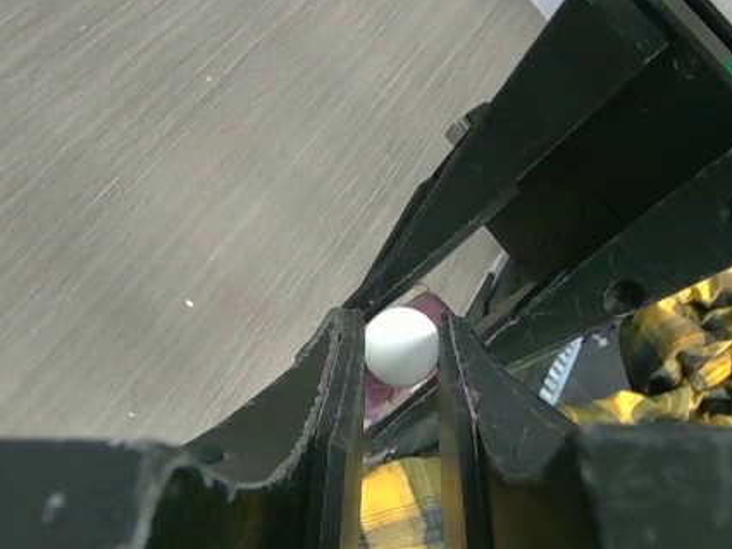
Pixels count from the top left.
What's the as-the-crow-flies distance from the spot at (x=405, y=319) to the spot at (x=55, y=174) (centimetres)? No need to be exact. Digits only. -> 38
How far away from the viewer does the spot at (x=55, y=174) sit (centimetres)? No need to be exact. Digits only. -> 45
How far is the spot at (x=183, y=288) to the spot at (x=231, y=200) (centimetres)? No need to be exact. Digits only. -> 8
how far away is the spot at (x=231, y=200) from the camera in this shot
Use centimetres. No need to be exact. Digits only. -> 51
